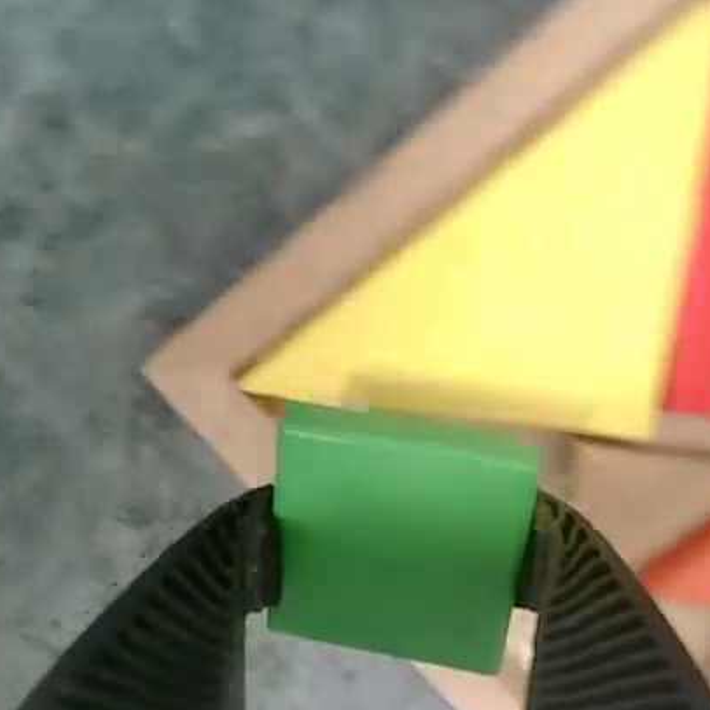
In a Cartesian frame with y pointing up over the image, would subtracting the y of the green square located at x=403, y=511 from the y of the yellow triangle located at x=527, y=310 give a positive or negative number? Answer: positive
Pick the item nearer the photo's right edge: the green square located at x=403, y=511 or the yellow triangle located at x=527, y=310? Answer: the yellow triangle
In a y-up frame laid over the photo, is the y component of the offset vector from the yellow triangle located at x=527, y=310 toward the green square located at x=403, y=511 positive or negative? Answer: negative
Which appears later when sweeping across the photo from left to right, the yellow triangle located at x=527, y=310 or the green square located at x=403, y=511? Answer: the yellow triangle
